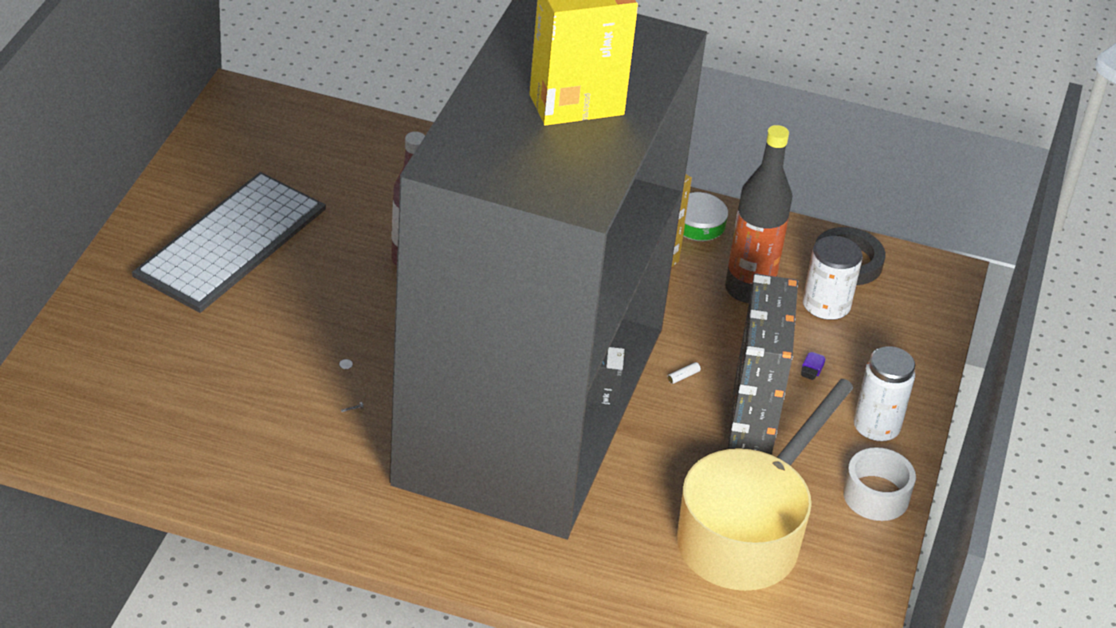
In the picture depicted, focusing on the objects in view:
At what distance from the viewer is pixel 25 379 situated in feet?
9.953

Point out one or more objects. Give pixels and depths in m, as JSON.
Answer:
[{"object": "can", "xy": [832, 277], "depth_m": 3.196}, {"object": "box", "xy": [764, 363], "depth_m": 2.892}]

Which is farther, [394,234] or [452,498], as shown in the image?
[394,234]

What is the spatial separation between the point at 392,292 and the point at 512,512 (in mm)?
486

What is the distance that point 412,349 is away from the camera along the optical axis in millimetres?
2755

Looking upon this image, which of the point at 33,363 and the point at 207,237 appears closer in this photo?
the point at 33,363

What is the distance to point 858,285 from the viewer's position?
10.893 feet

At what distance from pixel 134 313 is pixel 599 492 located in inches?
29.30

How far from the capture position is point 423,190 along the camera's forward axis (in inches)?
101.33

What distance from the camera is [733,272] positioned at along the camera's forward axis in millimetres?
3250

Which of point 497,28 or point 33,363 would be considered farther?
point 33,363

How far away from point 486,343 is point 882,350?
2.072ft

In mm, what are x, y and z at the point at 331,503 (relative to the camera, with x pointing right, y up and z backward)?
(-306, -256, -2908)

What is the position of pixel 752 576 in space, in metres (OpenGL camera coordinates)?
(0.256, -0.345, -2.833)

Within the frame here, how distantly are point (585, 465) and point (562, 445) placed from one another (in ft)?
0.692

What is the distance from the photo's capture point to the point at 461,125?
265.6 cm

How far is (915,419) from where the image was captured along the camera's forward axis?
10.215 ft

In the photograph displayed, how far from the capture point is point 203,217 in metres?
3.298
